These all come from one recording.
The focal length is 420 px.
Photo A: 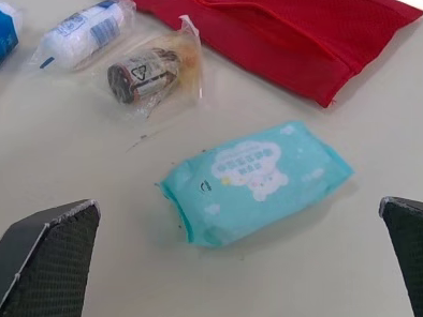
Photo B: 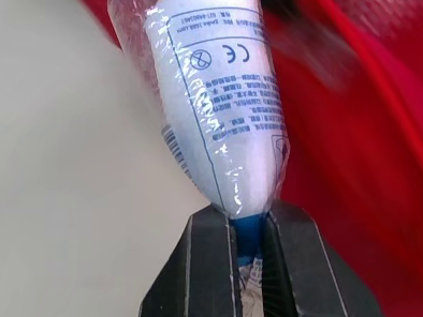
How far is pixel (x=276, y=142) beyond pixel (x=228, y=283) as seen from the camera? 3.2 cm
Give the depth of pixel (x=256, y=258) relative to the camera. 9.0 cm
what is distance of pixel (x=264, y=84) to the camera 10.1 cm
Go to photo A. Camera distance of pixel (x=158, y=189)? 23.0 cm
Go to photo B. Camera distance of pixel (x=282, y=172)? 9.7 cm
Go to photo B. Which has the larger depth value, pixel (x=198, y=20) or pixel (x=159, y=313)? pixel (x=198, y=20)
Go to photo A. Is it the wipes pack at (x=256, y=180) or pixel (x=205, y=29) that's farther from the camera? pixel (x=205, y=29)
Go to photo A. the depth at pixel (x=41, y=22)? 34.0 cm
